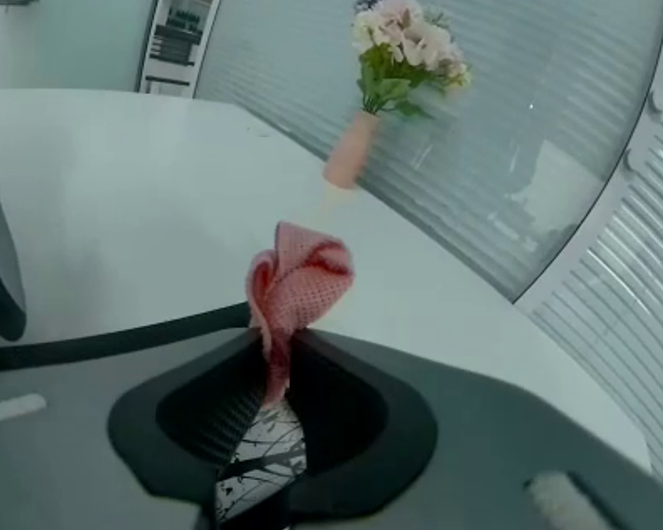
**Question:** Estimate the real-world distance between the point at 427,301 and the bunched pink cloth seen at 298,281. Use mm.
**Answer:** 213 mm

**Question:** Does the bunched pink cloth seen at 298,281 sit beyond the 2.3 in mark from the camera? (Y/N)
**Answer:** Y

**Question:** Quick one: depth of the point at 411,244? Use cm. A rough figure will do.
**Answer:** 37 cm

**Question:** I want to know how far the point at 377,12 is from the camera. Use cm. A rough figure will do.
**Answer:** 21 cm

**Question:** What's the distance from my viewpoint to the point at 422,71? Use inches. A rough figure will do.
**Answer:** 10 in

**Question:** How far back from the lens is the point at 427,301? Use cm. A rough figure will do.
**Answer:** 28 cm

